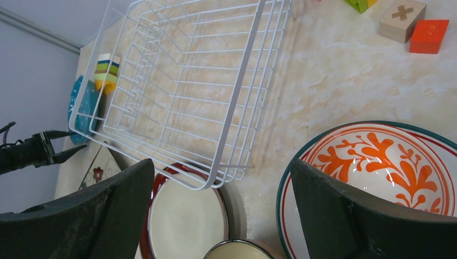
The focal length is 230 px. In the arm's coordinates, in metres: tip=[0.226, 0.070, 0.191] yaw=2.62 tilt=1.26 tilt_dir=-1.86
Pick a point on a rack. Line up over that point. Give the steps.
Rack: at (197, 47)
Where the gripper would land: (308, 184)
Gap right in the picture ≈ -0.193 m
Gap up in the picture ≈ 0.281 m
Picture right, in the arm's axes = (cos(yaw), sin(yaw)) = (cos(2.62), sin(2.62)) = (-0.867, 0.498)
Picture up, in the arm's axes = (-sin(yaw), cos(yaw)) = (-0.498, -0.867)
Move = gap right × picture right + gap up × picture up = -0.193 × (-0.867, 0.498) + 0.281 × (-0.498, -0.867) = (0.027, -0.340) m
Goal = tip + move = (0.226, 0.070) + (0.027, -0.340) = (0.253, -0.270) m
Distance to move = √(0.027² + (-0.340)²) = 0.341 m
Already lined up (within 0.02 m)? 0.341 ≥ 0.02, so no
